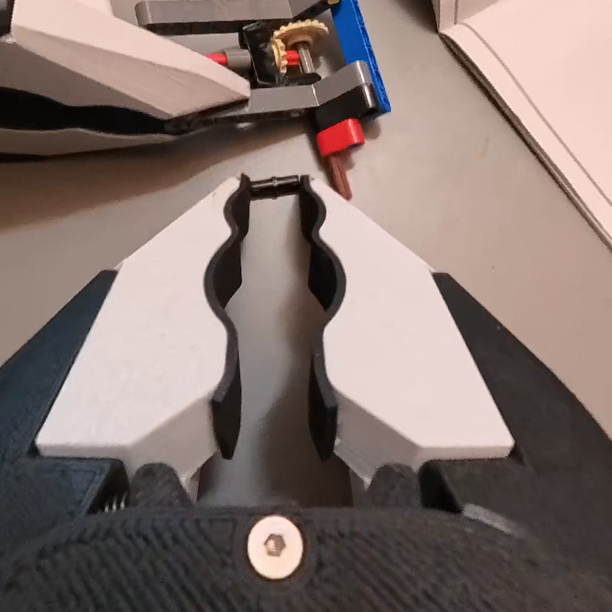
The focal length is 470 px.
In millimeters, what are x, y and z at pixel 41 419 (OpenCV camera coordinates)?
(-38, 15, 68)

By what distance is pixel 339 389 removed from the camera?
75mm

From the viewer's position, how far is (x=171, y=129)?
13.0cm

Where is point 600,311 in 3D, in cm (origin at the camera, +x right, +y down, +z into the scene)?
(9.2, -0.1, 15.6)

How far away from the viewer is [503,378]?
0.08 m

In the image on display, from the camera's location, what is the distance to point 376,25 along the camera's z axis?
0.524 ft

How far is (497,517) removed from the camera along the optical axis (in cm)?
6.3

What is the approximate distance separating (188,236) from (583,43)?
16.1 centimetres

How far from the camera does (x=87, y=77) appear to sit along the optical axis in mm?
100

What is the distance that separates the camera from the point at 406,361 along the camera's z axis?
0.08m

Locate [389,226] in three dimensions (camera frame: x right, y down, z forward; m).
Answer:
(0.027, -0.028, 0.154)

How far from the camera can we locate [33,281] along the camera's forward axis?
143mm

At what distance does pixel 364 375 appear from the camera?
0.08 metres
